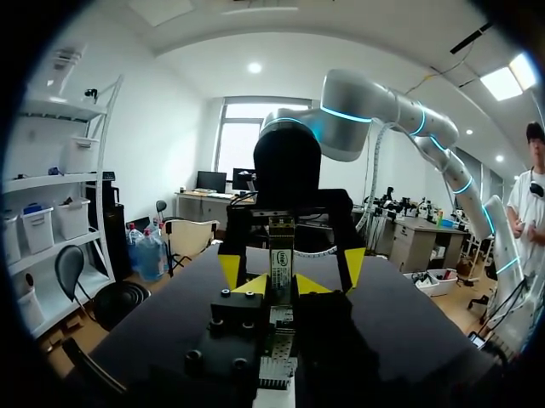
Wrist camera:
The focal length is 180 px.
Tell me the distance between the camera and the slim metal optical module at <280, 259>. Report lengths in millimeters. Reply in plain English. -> The slim metal optical module at <280, 259> sits 107 mm from the camera.
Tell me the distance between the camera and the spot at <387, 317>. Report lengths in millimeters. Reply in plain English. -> The spot at <387, 317> sits 285 mm from the camera.
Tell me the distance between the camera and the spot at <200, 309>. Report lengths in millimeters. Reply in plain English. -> The spot at <200, 309> sits 283 mm from the camera.
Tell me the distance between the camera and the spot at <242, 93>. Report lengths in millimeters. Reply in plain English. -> The spot at <242, 93> sits 2678 mm from the camera.
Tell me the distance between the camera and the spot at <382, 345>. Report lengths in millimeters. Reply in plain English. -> The spot at <382, 345> sits 207 mm from the camera.
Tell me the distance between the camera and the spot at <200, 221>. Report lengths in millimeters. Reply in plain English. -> The spot at <200, 221> sits 3152 mm from the camera.
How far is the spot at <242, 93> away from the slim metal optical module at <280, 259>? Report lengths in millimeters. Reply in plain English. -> Straight-line distance, the spot at <242, 93> to the slim metal optical module at <280, 259>: 3383 mm.
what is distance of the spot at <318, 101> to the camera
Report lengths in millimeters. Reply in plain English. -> In this image, the depth of the spot at <318, 101> is roughly 2732 mm.
